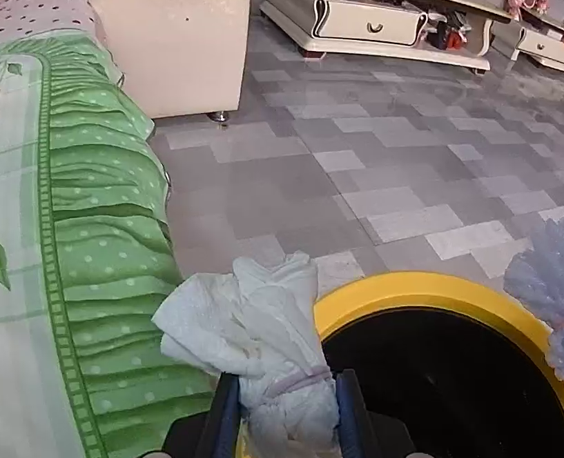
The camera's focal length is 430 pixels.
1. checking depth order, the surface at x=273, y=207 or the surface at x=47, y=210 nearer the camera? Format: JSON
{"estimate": "surface at x=47, y=210"}
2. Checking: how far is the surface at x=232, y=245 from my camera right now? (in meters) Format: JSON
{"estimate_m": 1.023}
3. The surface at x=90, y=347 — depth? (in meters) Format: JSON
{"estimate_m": 0.256}
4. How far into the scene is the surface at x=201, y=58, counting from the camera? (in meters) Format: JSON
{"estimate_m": 1.184}
